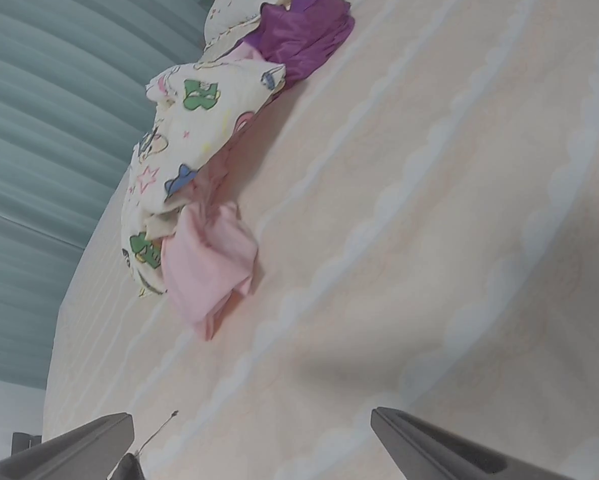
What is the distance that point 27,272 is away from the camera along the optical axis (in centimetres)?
111.3

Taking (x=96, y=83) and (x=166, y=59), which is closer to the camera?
(x=96, y=83)

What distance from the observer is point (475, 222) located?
12.3 centimetres

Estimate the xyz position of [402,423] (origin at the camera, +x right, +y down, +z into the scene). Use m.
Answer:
(0.036, 0.056, 0.071)

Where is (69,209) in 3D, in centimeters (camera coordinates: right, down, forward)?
(-129.4, -23.2, 115.6)

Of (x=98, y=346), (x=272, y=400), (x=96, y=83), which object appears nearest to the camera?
(x=272, y=400)

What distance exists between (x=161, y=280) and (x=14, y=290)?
1924 millimetres

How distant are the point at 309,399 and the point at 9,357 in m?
2.64

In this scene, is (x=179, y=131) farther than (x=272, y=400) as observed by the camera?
Yes

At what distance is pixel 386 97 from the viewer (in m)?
0.20

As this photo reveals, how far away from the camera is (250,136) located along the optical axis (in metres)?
0.31

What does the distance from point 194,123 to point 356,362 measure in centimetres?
23.4

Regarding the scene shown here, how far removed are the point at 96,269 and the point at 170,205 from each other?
657mm

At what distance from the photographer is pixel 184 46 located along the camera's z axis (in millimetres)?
1189

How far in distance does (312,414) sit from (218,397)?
3.18 inches

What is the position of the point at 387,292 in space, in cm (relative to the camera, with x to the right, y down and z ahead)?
(4.6, 2.6, 13.3)

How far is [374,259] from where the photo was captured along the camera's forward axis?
0.482ft

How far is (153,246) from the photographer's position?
23.4 cm

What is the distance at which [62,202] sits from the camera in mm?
1117

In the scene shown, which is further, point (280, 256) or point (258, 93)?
point (258, 93)

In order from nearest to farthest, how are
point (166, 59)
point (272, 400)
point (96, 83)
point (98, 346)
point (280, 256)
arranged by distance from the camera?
point (272, 400)
point (280, 256)
point (98, 346)
point (96, 83)
point (166, 59)

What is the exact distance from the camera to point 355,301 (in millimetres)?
141

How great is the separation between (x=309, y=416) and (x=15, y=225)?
185.0 cm
